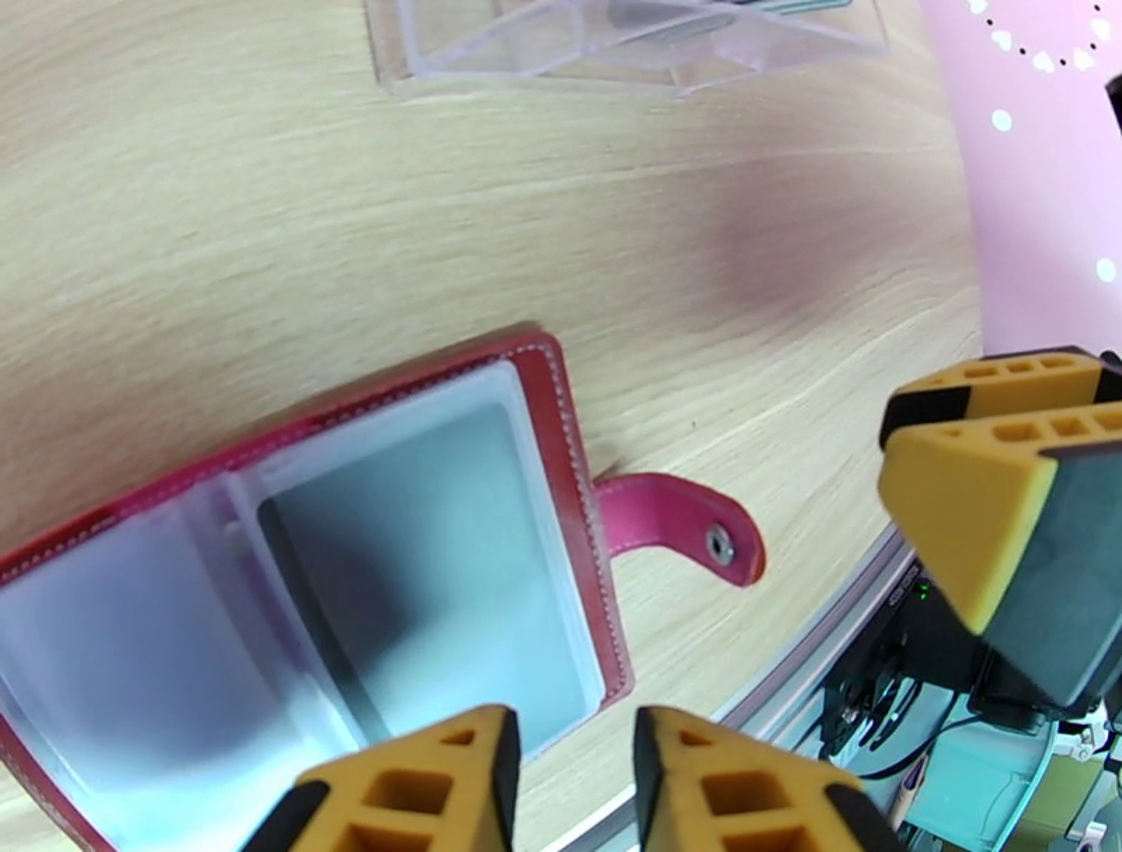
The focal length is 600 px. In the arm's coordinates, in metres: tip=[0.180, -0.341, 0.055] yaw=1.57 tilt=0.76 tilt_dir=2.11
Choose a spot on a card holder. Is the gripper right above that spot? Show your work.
Card holder: pixel (387, 564)
Going straight down, the gripper lands at: (458, 646)
Gap right in the picture ≈ -0.014 m
Gap up in the picture ≈ 0.022 m
Picture right, in the arm's axes = (cos(yaw), sin(yaw)) = (cos(1.57), sin(1.57)) = (0.001, 1.000)
Picture up, in the arm's axes = (-sin(yaw), cos(yaw)) = (-1.000, 0.001)
Move = gap right × picture right + gap up × picture up = -0.014 × (0.001, 1.000) + 0.022 × (-1.000, 0.001) = (-0.022, -0.014) m
Goal = tip + move = (0.180, -0.341) + (-0.022, -0.014) = (0.158, -0.355) m
Length of the move = √((-0.022)² + (-0.014)²) = 0.026 m
Lined up (within 0.02 m)? 0.026 ≥ 0.02, so no
